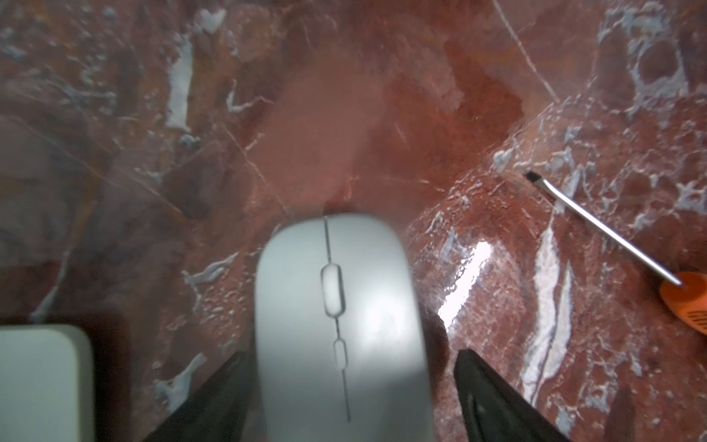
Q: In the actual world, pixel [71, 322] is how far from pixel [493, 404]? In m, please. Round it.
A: 0.16
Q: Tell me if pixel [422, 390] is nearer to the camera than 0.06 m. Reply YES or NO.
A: NO.
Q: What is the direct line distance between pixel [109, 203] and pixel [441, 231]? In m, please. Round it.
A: 0.14
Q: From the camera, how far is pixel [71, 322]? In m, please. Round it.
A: 0.10
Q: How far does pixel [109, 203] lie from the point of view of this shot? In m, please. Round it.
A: 0.10
